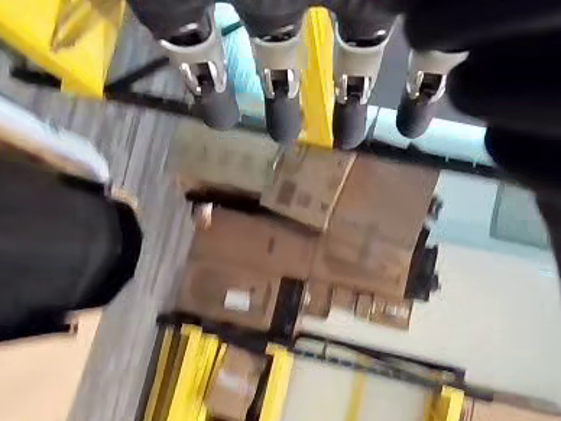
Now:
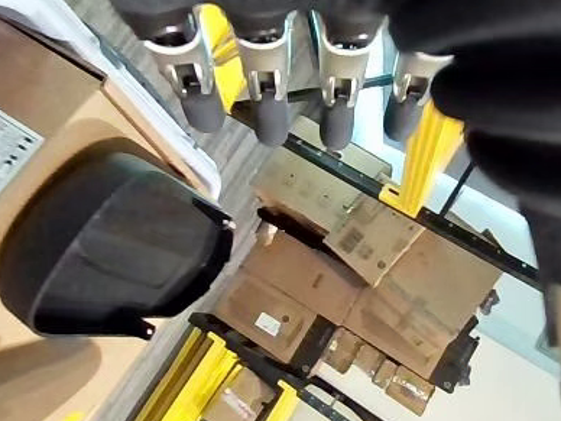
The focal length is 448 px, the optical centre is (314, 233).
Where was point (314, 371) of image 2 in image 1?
[297, 327]
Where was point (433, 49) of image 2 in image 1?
on the gripper
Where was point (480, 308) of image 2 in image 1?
[428, 216]
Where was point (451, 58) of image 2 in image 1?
on the gripper
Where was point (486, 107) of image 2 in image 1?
on the gripper
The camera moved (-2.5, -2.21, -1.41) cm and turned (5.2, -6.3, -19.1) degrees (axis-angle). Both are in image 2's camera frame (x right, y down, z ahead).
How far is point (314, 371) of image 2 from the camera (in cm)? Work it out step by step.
Match in image 1: (297, 327)
Lens distortion: small
Corrected for the turn = (297, 327) rotated by (-5.2, 6.3, 19.1) degrees = (308, 367)
Parallax in x = 308 - 314 = -6 px, too small to triangulate
Estimated depth ~ 189.0 cm
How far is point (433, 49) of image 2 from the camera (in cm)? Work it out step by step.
Match in image 1: it moves with the camera, so can't triangulate
Estimated depth ~ 6.2 cm
